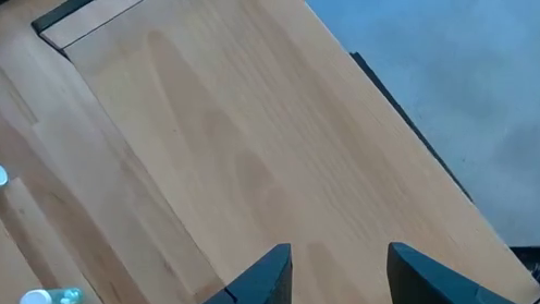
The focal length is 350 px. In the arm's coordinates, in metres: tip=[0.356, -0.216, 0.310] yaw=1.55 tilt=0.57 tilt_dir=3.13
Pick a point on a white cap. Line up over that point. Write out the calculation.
White cap: at (37, 301)
Going straight down, the gripper lands at: (327, 266)
Offset right in the picture ~ -0.287 m
Offset up in the picture ~ -0.033 m
Picture right, in the arm's axes = (cos(yaw), sin(yaw)) = (cos(1.55), sin(1.55)) = (0.021, 1.000)
Picture up, in the arm's axes = (-sin(yaw), cos(yaw)) = (-1.000, 0.021)
Move = offset right * picture right + offset up * picture up = -0.287 * (0.021, 1.000) + (-0.033) * (-1.000, 0.021) = (0.027, -0.288) m
Target = tip + move = (0.356, -0.216) + (0.027, -0.288) = (0.383, -0.504) m
Distance to move = sqrt(0.027**2 + (-0.288)**2) = 0.289 m
Lined up before moving (within 0.02 m)? 0.289 >= 0.02, so no
